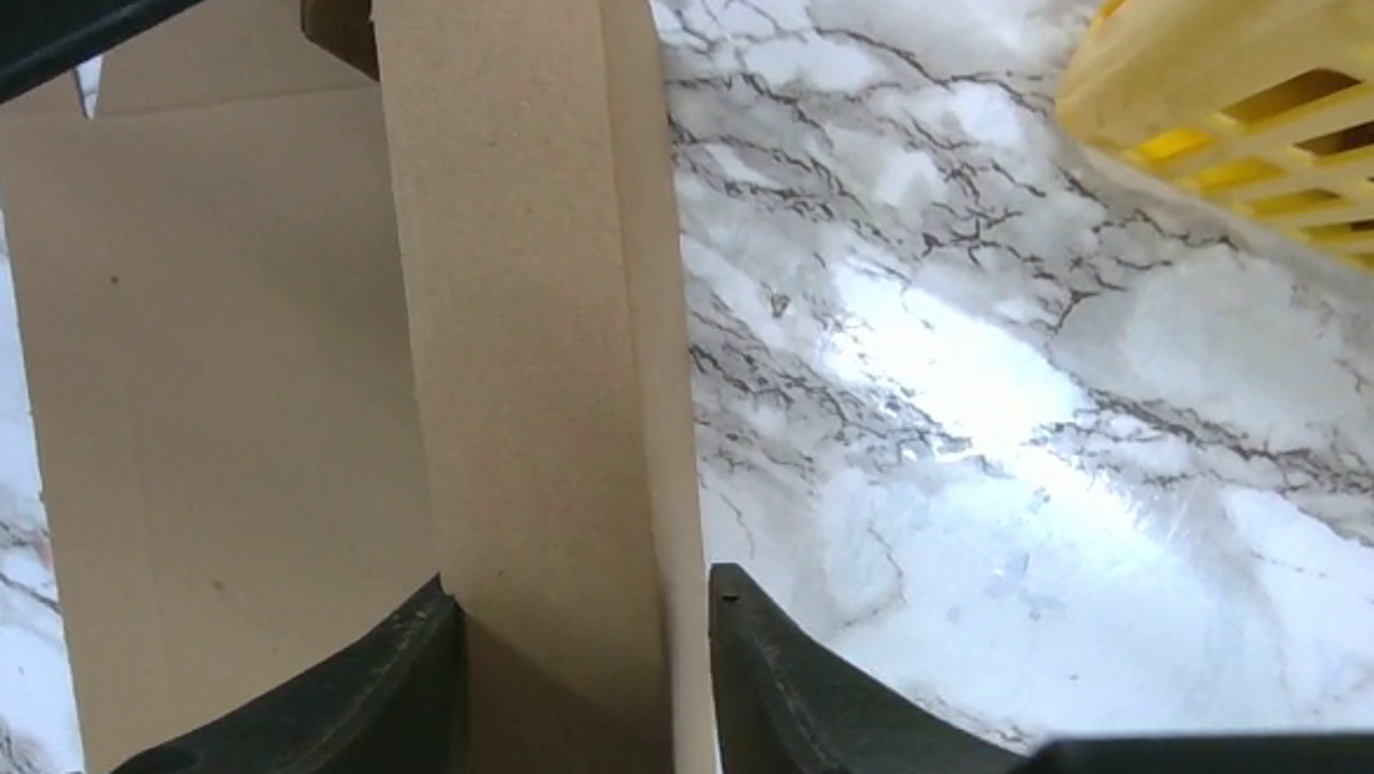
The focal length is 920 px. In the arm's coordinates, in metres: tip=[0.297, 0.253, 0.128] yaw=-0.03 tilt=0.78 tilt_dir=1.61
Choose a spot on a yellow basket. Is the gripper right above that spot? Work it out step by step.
Yellow basket: pixel (1220, 76)
Going straight down, the gripper lands at: (592, 583)
Offset right in the picture ≈ 0.105 m
Offset up in the picture ≈ 0.081 m
Picture right, in the arm's axes = (cos(yaw), sin(yaw)) = (cos(-0.03), sin(-0.03)) = (1.000, -0.030)
Picture up, in the arm's axes = (-sin(yaw), cos(yaw)) = (0.030, 1.000)
Move = offset right * picture right + offset up * picture up = 0.105 * (1.000, -0.030) + 0.081 * (0.030, 1.000) = (0.107, 0.078) m
Goal = tip + move = (0.297, 0.253) + (0.107, 0.078) = (0.404, 0.331) m
Distance to move = sqrt(0.107^2 + 0.078^2) = 0.132 m
Lined up (within 0.02 m)? 0.132 >= 0.02, so no
